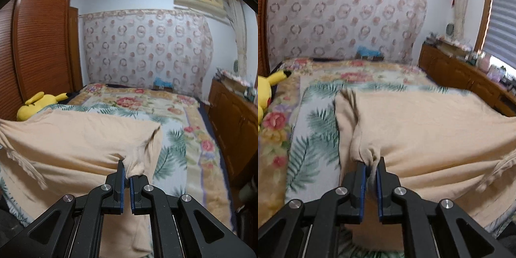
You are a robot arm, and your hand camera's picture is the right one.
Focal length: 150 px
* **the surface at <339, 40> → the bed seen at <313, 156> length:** 198.3 centimeters
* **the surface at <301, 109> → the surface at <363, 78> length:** 89.1 centimeters
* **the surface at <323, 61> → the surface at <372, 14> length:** 105.2 centimeters
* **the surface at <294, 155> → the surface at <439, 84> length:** 206.0 centimeters
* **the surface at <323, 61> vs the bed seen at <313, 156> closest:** the bed seen at <313, 156>
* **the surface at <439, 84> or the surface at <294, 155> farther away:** the surface at <439, 84>
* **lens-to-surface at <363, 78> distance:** 110.8 centimeters
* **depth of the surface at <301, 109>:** 28.7 centimeters
